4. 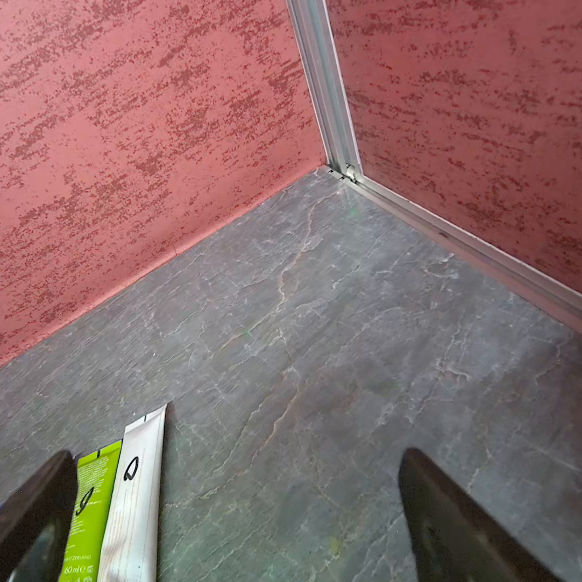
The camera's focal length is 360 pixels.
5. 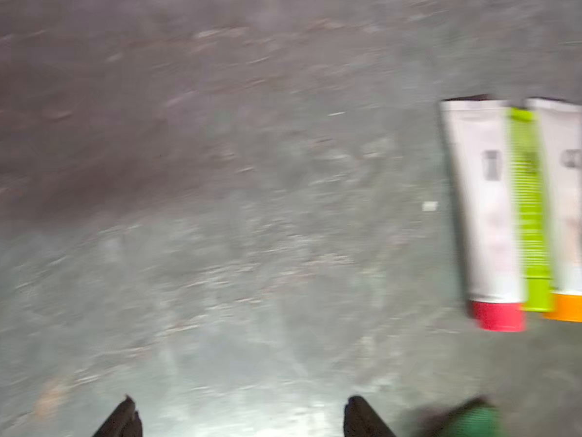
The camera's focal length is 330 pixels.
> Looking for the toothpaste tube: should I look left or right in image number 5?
right
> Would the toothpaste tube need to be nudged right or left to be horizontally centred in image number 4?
right
